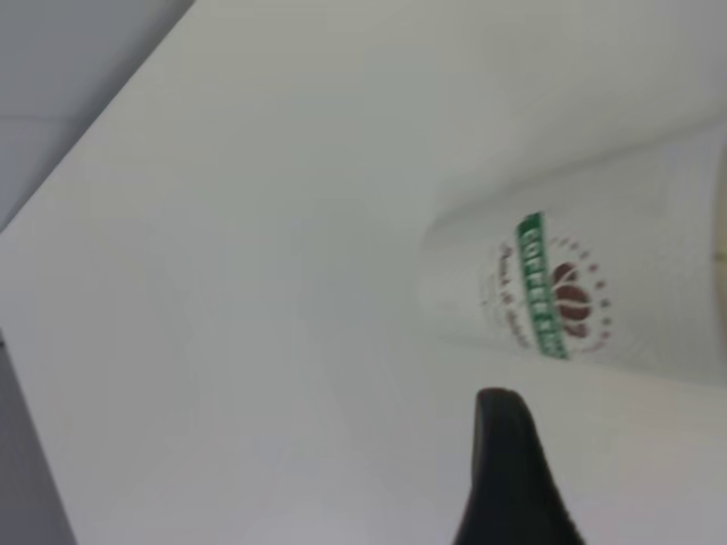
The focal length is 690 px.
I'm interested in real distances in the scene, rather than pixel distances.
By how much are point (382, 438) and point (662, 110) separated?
219 mm

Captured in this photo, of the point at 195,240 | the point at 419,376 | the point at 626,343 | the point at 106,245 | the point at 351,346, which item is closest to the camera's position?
the point at 626,343

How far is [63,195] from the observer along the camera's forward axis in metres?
0.535

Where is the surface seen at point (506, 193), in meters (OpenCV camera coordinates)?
(0.064, -0.042, 0.333)

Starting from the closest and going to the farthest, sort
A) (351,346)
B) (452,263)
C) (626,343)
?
1. (626,343)
2. (452,263)
3. (351,346)

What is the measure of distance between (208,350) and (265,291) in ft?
0.222

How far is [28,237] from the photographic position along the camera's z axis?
1.861 ft

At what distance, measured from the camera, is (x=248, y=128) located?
42.1 cm

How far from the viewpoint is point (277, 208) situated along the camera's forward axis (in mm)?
415

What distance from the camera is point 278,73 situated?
1.320 ft

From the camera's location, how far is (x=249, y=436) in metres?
0.448

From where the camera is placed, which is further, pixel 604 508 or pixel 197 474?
pixel 197 474

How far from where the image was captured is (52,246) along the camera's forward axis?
55.0 centimetres

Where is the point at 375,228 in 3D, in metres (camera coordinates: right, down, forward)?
(0.002, -0.028, 0.376)

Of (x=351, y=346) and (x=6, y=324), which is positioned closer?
(x=351, y=346)

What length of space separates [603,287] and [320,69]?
0.737 feet

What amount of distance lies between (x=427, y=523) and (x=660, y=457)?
0.432 feet

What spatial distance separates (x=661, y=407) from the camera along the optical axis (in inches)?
11.91

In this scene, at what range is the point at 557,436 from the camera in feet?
1.084

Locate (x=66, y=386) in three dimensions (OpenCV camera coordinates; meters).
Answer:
(-0.243, 0.085, 0.560)

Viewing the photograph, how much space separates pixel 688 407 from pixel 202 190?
307 mm

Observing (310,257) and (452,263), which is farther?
(310,257)

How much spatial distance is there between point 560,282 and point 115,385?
39.0 cm
